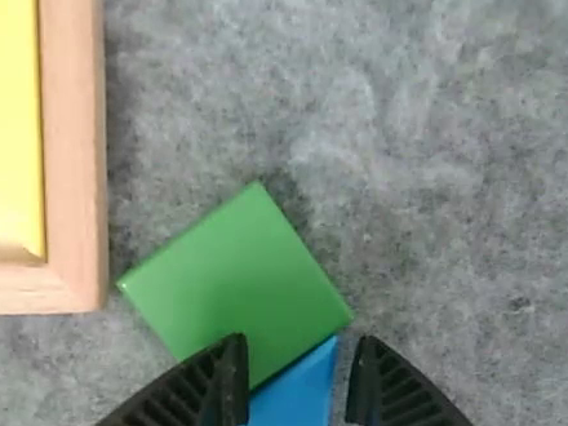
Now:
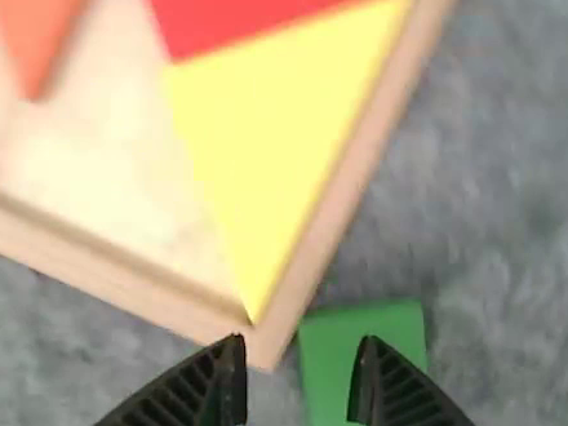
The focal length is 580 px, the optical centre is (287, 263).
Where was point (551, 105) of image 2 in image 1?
out of view
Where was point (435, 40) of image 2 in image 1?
out of view
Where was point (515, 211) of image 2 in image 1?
[354, 2]
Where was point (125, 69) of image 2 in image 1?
out of view
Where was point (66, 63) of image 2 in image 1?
out of view
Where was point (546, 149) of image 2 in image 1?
out of view
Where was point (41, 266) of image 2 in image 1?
out of view
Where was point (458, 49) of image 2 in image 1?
out of view
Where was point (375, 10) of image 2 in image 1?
out of view
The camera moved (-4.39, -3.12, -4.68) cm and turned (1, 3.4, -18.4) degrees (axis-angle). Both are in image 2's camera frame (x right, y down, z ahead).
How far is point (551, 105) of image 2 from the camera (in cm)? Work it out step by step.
Match in image 1: out of view, so can't triangulate
Estimated depth ~ 16.9 cm
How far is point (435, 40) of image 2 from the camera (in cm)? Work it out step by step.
Match in image 1: out of view, so can't triangulate
Estimated depth ~ 16.3 cm
